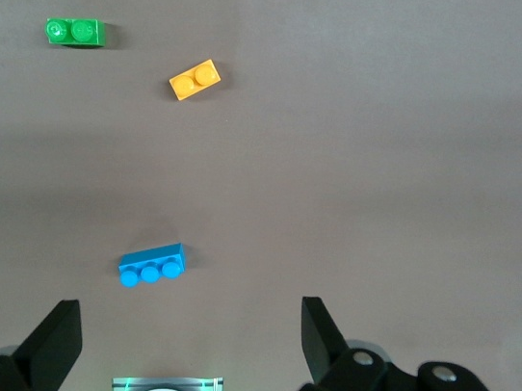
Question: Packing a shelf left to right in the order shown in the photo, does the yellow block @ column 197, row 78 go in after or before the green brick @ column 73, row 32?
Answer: After

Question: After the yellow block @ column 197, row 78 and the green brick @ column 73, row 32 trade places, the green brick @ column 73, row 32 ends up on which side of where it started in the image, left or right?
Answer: Right

